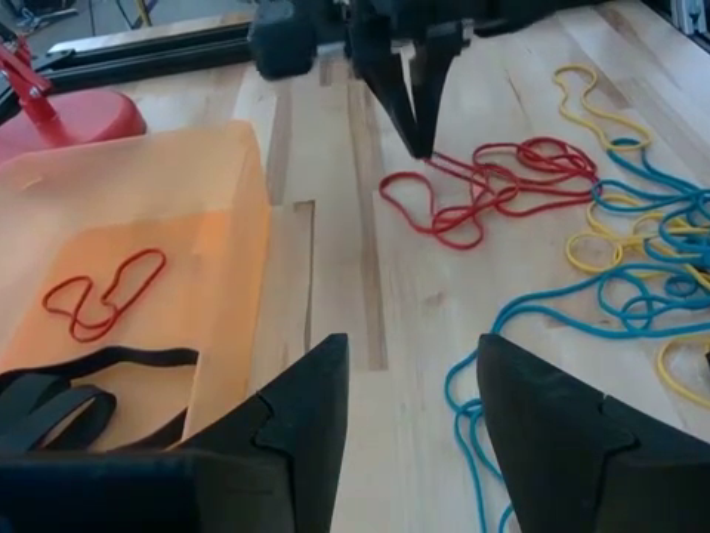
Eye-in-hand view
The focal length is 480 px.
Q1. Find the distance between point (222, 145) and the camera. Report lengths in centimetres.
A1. 33.9 cm

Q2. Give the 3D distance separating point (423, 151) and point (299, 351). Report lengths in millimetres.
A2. 153 mm

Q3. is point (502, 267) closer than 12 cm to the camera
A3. no

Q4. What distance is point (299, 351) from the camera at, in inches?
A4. 10.7 in

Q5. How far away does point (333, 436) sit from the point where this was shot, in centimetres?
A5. 8.4 cm

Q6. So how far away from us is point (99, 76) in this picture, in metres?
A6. 0.575 m

